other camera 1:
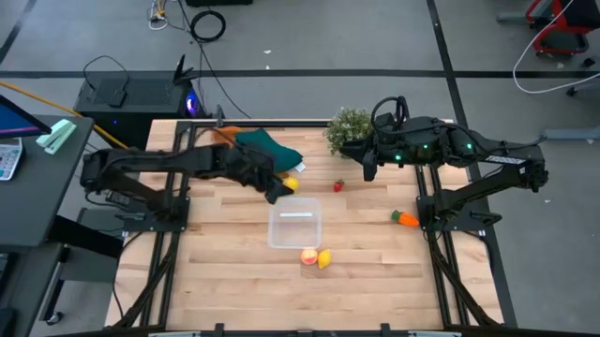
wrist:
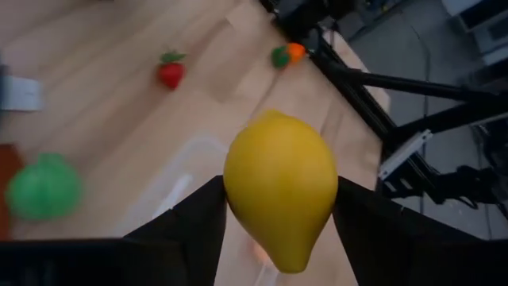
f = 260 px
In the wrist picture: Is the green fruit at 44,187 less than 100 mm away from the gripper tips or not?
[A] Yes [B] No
[B] No
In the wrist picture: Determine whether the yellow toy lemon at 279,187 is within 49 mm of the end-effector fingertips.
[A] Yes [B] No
[A] Yes
